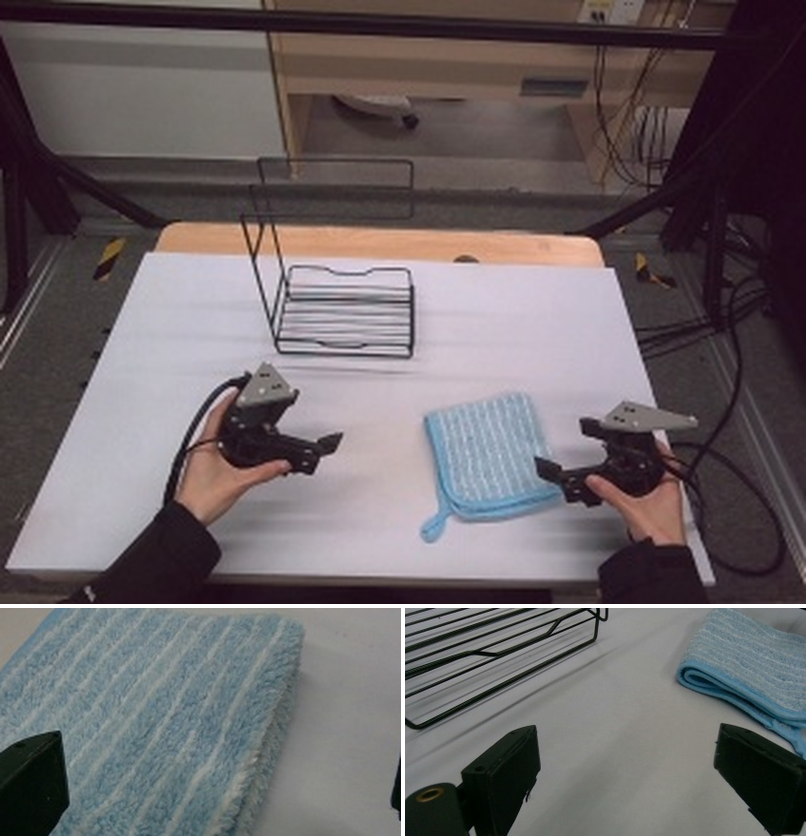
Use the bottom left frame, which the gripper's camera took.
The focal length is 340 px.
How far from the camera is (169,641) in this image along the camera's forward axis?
0.610 feet

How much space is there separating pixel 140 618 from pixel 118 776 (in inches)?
3.85

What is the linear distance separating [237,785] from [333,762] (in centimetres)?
4.4

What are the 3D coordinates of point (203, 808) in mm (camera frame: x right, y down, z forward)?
(1, 35, 137)

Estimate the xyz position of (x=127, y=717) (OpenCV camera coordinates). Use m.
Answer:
(-0.036, -0.002, 0.168)

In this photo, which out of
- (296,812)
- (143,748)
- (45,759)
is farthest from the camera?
(143,748)

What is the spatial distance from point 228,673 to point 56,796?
4.11 inches

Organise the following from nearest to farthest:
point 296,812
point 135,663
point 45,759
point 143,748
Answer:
1. point 45,759
2. point 296,812
3. point 143,748
4. point 135,663

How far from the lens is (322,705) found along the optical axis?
0.533 ft

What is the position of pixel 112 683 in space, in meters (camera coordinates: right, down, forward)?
(-0.047, -0.021, 0.178)

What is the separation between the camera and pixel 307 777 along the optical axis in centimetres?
14.2

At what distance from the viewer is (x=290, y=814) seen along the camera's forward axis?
0.441ft

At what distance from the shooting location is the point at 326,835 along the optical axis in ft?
0.420

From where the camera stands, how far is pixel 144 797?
0.476 feet

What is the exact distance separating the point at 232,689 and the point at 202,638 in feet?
0.133

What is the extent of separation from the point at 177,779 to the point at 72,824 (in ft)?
0.154

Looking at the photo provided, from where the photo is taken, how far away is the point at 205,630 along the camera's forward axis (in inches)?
7.29

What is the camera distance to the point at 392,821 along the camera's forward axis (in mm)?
127

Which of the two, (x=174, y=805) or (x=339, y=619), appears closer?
(x=174, y=805)

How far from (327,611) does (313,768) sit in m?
0.105

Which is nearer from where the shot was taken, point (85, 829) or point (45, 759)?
point (45, 759)

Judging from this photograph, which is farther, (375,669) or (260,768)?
(375,669)

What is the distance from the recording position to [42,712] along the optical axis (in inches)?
6.93
